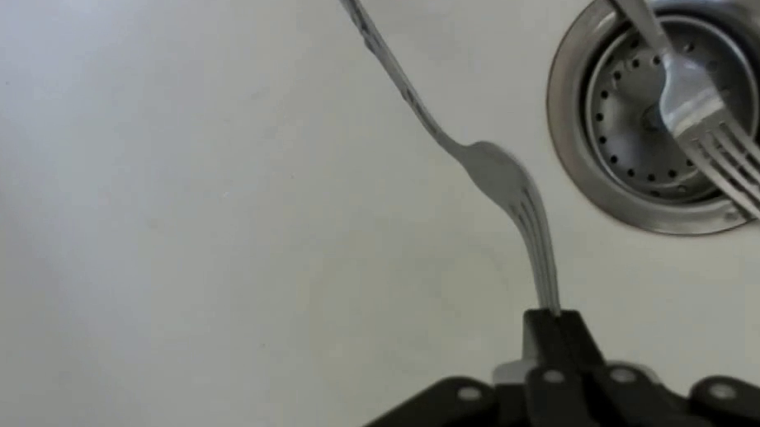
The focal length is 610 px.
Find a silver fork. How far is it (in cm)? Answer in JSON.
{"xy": [715, 140], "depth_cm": 25.2}
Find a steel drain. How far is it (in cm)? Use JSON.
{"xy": [740, 31], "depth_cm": 25.1}
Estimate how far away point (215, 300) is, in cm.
25.7
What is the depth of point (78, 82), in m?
0.267
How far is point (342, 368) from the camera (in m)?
0.251
